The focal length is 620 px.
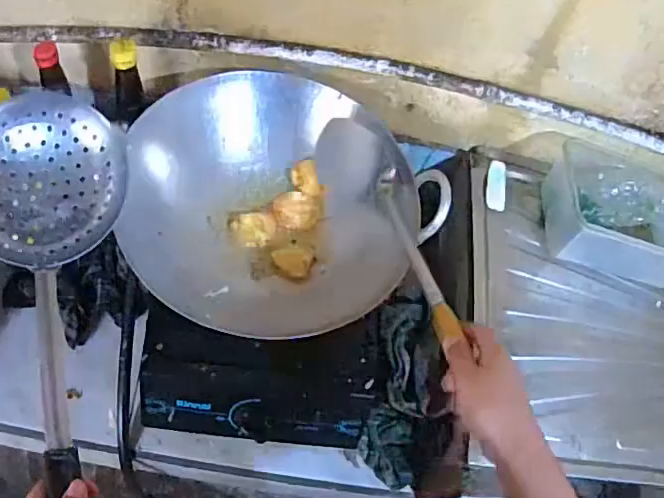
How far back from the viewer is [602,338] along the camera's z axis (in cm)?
79.4

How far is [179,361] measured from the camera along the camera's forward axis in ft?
2.28

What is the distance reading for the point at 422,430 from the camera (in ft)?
2.46

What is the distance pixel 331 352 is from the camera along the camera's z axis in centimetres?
73.6

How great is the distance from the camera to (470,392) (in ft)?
1.52

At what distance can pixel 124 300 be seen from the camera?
768 millimetres

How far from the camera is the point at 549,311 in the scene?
793 mm

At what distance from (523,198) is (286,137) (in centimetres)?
34.3

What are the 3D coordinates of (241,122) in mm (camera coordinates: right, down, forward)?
(-101, -148, 703)

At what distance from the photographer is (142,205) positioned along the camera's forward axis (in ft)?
2.16

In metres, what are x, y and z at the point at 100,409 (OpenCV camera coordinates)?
(-0.311, 0.212, 0.767)

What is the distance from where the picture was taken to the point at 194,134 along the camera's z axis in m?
0.68

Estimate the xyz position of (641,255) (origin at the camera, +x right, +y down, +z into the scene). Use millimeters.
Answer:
(458, -7, 831)
